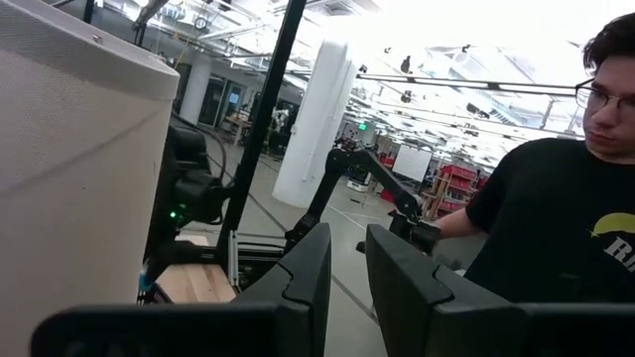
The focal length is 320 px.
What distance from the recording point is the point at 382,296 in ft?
0.279

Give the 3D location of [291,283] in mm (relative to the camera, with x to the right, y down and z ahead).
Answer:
(-6, 21, 66)

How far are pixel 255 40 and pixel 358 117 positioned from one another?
1.851 metres

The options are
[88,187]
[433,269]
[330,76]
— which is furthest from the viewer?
[330,76]

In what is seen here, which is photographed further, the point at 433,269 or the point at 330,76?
the point at 330,76

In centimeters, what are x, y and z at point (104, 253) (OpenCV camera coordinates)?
(-12.8, 4.2, 18.9)

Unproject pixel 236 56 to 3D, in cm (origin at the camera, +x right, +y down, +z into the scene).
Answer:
(-117.1, -176.5, 449.1)

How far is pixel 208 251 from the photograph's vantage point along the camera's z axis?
2.836 ft

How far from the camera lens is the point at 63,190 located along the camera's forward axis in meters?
0.151

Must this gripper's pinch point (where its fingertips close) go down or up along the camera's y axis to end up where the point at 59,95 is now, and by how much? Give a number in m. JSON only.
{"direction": "up", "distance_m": 0.055}

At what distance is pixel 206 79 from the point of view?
4.456m

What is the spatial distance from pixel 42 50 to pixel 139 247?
146 mm

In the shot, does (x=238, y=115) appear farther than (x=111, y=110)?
Yes

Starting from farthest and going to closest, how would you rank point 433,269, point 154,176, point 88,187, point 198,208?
point 198,208, point 154,176, point 88,187, point 433,269

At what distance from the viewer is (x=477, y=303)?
2.24 inches

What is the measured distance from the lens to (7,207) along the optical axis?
0.449 feet

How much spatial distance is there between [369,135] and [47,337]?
197.01 inches

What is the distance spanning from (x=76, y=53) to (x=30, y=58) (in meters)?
0.015

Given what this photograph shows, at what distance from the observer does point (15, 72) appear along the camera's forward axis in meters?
0.120

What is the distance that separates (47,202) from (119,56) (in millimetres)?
76

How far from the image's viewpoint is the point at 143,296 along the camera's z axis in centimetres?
61.1

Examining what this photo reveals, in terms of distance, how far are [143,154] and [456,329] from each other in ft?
0.626

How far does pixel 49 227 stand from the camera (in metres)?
0.153

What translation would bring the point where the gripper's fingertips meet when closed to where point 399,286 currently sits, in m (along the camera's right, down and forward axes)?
(0.008, 0.005, -0.037)

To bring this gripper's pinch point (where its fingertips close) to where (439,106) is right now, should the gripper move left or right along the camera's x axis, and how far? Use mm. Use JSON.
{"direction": "right", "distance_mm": 1711}

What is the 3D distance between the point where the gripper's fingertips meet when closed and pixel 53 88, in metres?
0.133

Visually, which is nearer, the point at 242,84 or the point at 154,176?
the point at 154,176
